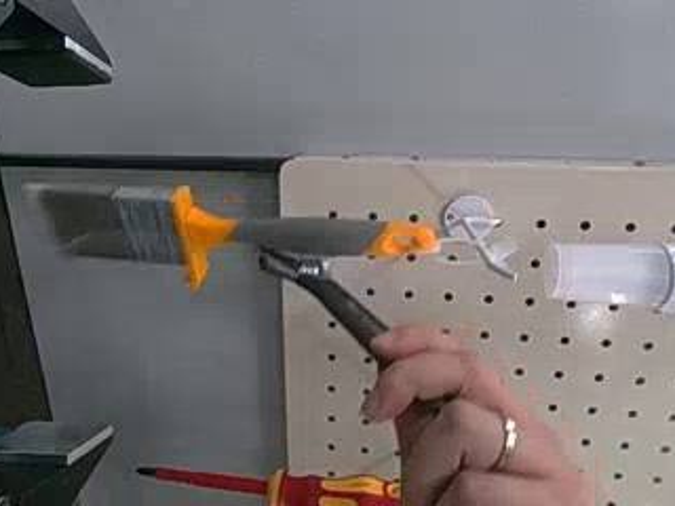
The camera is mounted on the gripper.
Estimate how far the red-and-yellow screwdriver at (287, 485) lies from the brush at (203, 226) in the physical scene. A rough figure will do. Around 185 mm.
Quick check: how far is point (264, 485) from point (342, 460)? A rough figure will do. Around 101 mm.
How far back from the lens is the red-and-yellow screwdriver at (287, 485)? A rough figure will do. Around 305 mm.
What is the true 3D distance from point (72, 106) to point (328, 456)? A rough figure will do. Around 360 mm.
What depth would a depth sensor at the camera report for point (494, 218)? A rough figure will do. Around 317 mm.
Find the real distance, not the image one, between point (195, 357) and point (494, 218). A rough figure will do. Around 288 mm.
